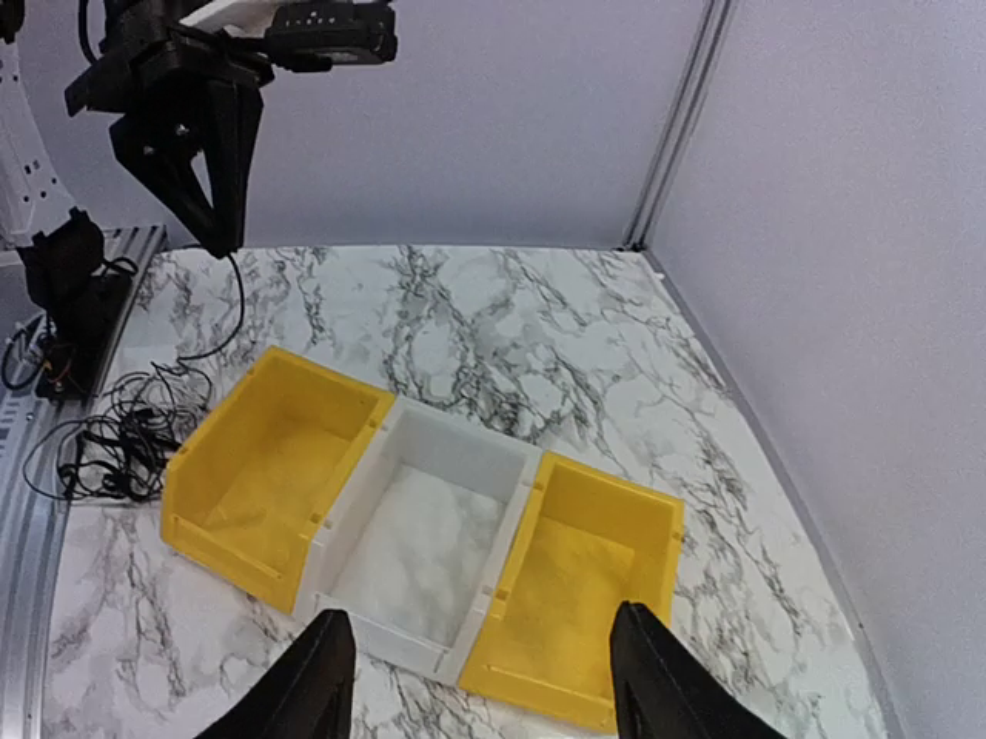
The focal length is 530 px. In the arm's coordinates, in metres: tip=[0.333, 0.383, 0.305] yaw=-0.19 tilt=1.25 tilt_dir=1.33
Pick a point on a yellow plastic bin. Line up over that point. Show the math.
Yellow plastic bin: pixel (596, 545)
Going straight down, the gripper lands: below the picture
Gap right in the picture ≈ 0.145 m
Gap up in the picture ≈ 0.166 m
Picture right, in the arm's axes = (cos(yaw), sin(yaw)) = (cos(-0.19), sin(-0.19)) = (0.982, -0.189)
Picture up, in the arm's axes = (-sin(yaw), cos(yaw)) = (0.189, 0.982)
Move = gap right · picture right + gap up · picture up = 0.145 · (0.982, -0.189) + 0.166 · (0.189, 0.982) = (0.174, 0.136) m
New position = tip + move = (0.333, 0.383) + (0.174, 0.136) = (0.507, 0.519) m
Distance to move = √(0.174² + 0.136²) = 0.221 m
Lined up already (within 0.02 m)? 0.221 ≥ 0.02, so no
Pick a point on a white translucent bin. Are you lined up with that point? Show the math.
White translucent bin: pixel (412, 542)
Going straight down, the gripper lands: below the picture
Gap right in the picture ≈ -0.011 m
Gap up in the picture ≈ 0.161 m
Picture right, in the arm's axes = (cos(yaw), sin(yaw)) = (cos(-0.19), sin(-0.19)) = (0.982, -0.189)
Picture up, in the arm's axes = (-sin(yaw), cos(yaw)) = (0.189, 0.982)
Move = gap right · picture right + gap up · picture up = -0.011 · (0.982, -0.189) + 0.161 · (0.189, 0.982) = (0.020, 0.160) m
New position = tip + move = (0.333, 0.383) + (0.020, 0.160) = (0.353, 0.543) m
Distance to move = √(0.020² + 0.160²) = 0.161 m
Lined up (within 0.02 m)? 0.161 ≥ 0.02, so no
